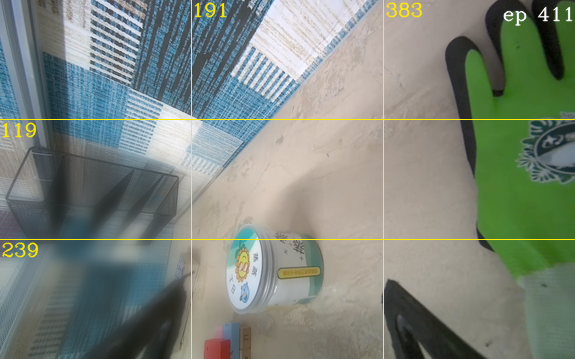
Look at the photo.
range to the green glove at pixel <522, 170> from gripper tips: 0.161 m.
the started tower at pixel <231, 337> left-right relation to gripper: Left.
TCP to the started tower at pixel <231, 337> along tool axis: 0.108 m.
